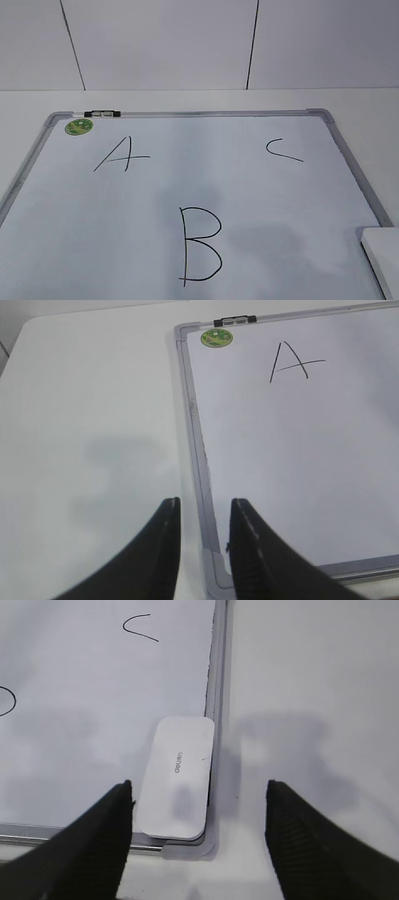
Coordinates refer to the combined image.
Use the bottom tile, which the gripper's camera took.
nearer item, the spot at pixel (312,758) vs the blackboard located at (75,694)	The spot at pixel (312,758).
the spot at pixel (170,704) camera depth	377 millimetres.
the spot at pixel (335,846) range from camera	76 millimetres.
